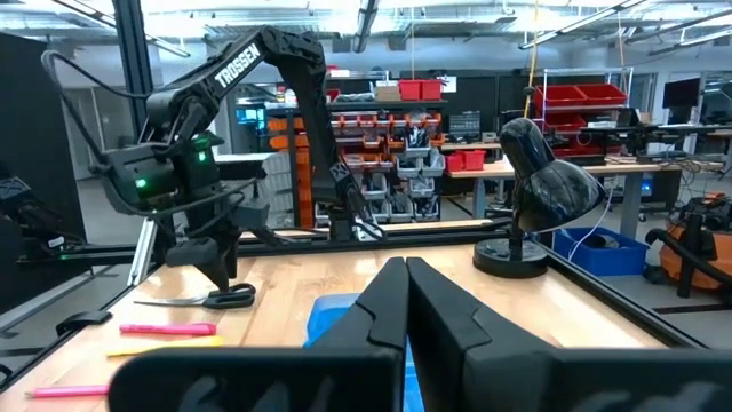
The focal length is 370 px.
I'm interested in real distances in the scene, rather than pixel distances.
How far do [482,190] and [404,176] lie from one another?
664 millimetres

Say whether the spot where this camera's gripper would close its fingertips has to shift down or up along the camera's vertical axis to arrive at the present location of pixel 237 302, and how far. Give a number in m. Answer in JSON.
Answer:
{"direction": "down", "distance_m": 0.119}

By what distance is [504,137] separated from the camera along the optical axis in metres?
0.53

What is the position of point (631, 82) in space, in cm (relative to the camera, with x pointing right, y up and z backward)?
(330.5, 156.0, -458.8)

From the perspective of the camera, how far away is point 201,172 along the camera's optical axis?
475 mm

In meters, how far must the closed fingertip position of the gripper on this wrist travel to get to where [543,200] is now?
0.46

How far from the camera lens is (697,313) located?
1923mm

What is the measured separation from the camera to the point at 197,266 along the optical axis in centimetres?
48.8

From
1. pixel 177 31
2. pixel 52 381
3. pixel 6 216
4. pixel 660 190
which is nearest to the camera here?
pixel 52 381

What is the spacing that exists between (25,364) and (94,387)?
0.395 feet

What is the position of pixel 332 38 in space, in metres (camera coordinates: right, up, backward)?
(-0.430, 2.074, -4.524)

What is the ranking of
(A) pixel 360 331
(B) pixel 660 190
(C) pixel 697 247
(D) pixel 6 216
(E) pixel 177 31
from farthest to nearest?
(E) pixel 177 31, (B) pixel 660 190, (C) pixel 697 247, (D) pixel 6 216, (A) pixel 360 331

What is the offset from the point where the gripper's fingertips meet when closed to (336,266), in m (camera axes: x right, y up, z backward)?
(-0.066, -0.087, -0.564)

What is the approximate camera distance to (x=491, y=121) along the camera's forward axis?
13.357 feet

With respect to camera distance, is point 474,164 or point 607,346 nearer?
point 607,346

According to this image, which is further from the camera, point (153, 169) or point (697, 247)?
point (697, 247)

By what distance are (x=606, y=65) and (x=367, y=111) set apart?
400.4 cm

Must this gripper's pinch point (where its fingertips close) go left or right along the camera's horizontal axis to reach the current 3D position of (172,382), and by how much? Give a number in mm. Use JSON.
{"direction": "left", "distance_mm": 29}

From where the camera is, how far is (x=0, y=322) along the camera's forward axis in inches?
81.14

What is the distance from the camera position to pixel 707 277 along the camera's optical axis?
203.3 centimetres

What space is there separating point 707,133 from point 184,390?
4619 mm

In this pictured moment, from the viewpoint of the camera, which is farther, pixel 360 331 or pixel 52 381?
pixel 52 381

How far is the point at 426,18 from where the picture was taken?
14.316 feet

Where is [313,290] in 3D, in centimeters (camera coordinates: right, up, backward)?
(-8.4, -12.9, -58.4)

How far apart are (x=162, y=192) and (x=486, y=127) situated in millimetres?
4056

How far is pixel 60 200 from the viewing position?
2.25 m

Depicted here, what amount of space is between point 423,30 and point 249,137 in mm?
2474
